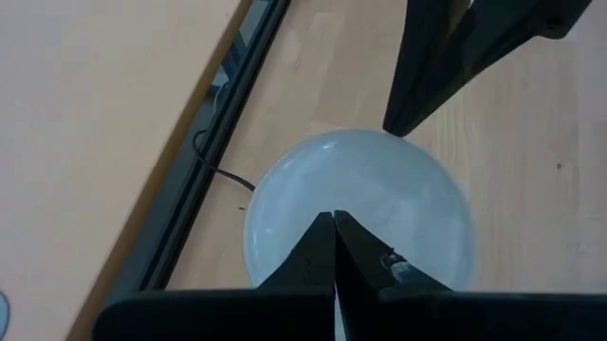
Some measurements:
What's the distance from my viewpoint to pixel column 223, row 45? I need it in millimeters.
Around 403 mm.
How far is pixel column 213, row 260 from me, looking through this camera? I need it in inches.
Around 12 in.
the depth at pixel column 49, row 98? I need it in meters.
Around 0.41 m.
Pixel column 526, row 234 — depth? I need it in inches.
Around 10 in.
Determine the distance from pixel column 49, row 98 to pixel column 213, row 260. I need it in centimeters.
Around 34 cm.
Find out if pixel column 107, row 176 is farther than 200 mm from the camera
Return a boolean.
True
